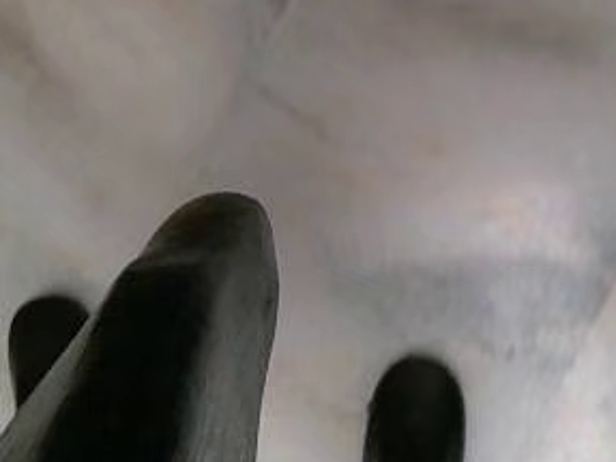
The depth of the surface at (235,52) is 682 mm.
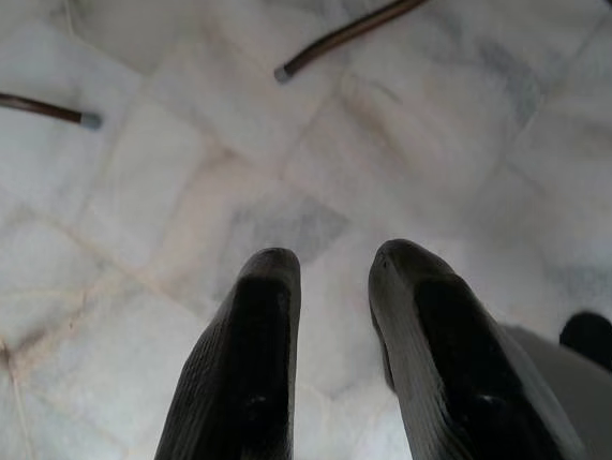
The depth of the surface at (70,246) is 721 mm.
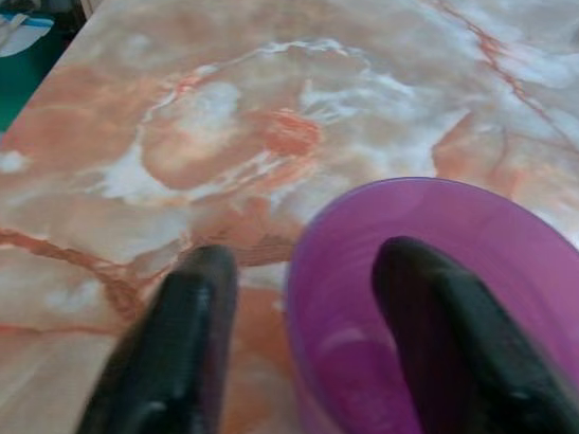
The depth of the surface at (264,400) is 152 mm.
